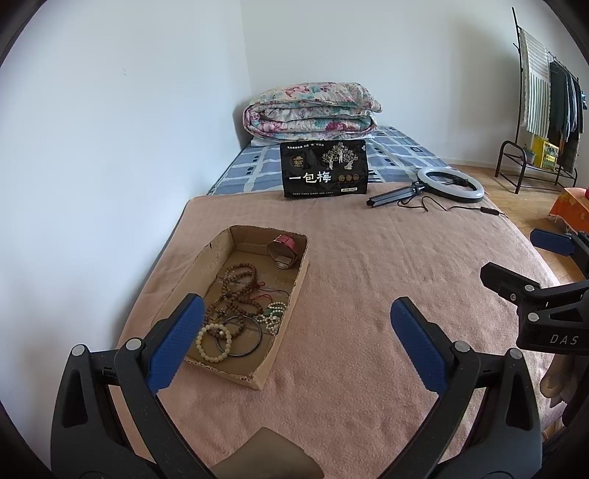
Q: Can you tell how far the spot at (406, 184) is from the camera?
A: 0.65 metres
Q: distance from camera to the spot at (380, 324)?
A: 0.30 metres
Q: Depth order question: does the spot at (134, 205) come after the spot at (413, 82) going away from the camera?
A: nope
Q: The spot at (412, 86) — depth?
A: 1.29 metres
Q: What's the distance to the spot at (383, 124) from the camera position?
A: 1.51 metres
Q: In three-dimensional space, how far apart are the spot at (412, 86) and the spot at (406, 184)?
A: 1.28 metres
